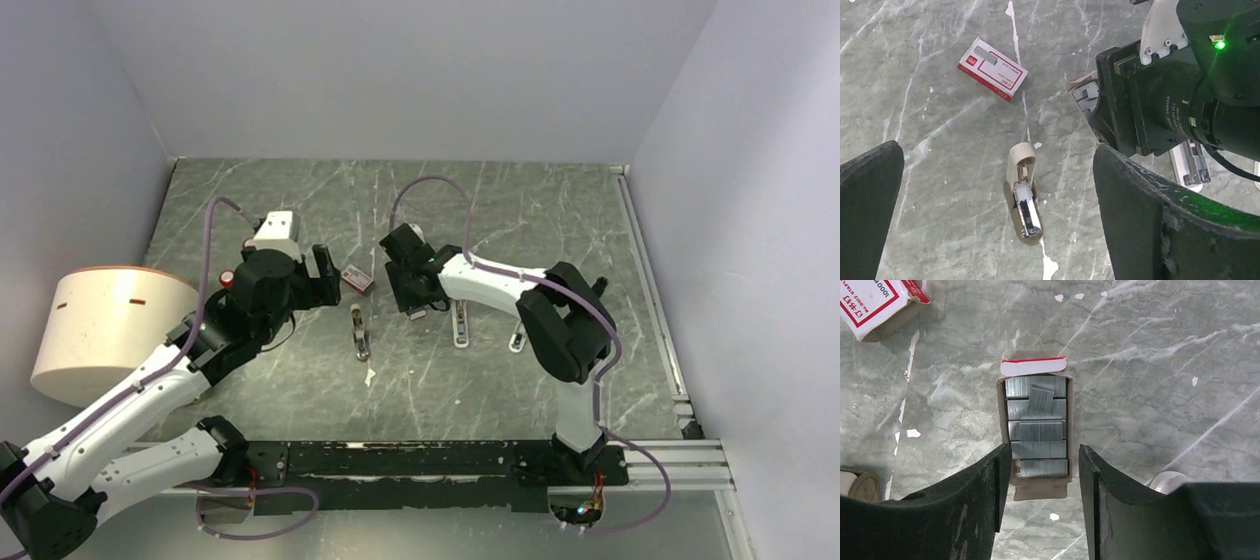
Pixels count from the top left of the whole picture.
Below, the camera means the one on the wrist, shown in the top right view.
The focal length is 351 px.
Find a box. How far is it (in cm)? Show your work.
Position in the image: (992, 69)
Endpoints: (965, 51), (1019, 87)
Size in the image = sqrt((1019 - 965)**2 + (87 - 51)**2) = 65 px
Actual size ~ 7.0 cm
Distance from the camera = focal length * actual size / size in the image = 351 * 7.0 / 65 = 37.8 cm
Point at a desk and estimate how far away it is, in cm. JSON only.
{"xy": [911, 35], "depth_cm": 38.5}
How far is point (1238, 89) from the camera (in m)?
0.186
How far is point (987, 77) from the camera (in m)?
0.375
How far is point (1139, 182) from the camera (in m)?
0.099
